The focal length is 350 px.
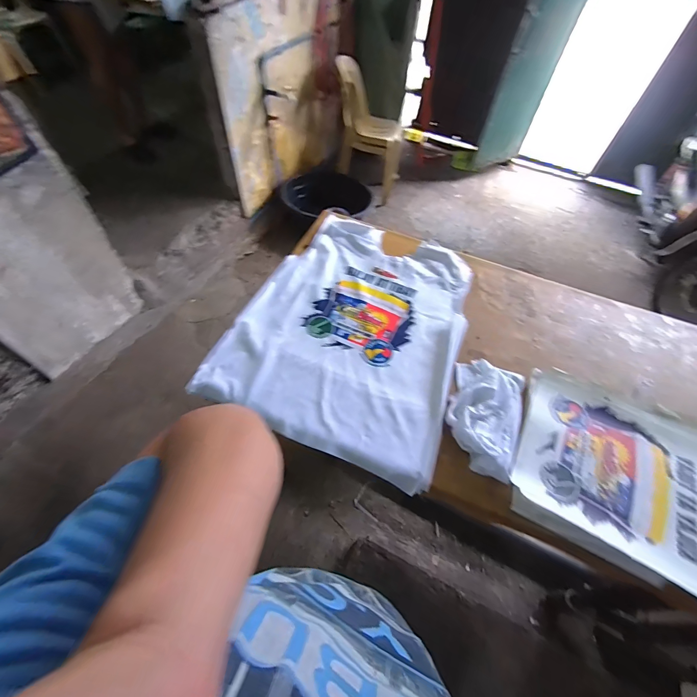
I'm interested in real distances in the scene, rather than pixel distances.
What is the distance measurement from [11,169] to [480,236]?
8.015 feet

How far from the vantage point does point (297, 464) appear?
4.613ft

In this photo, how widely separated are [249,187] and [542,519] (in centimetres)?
221.3

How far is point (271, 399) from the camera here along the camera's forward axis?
2.558ft

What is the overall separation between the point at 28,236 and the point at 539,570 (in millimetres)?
2102

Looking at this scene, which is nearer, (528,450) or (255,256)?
(528,450)

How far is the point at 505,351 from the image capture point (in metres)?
0.915

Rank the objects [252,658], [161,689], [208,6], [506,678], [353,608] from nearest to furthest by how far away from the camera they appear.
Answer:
1. [161,689]
2. [252,658]
3. [353,608]
4. [506,678]
5. [208,6]

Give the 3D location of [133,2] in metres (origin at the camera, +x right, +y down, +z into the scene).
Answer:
(-1.015, -1.632, 1.674)

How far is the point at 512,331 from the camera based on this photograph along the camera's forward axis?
96.0cm

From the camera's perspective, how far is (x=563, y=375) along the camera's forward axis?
0.847 metres

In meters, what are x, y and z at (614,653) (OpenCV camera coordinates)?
(0.810, 0.928, 1.079)

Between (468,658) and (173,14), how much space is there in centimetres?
279.5

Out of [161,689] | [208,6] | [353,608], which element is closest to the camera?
[161,689]

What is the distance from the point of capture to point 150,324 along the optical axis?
69.09 inches

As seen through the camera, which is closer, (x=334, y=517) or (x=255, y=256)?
(x=334, y=517)

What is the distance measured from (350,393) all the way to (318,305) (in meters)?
0.273

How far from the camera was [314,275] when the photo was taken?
99.6 cm

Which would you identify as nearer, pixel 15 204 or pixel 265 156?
pixel 15 204

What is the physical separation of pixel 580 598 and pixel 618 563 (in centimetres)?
71.3

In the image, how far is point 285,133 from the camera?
6.995ft

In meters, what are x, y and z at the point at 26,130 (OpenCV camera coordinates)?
(-0.998, -0.677, 1.100)

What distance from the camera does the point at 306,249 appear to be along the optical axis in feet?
3.483
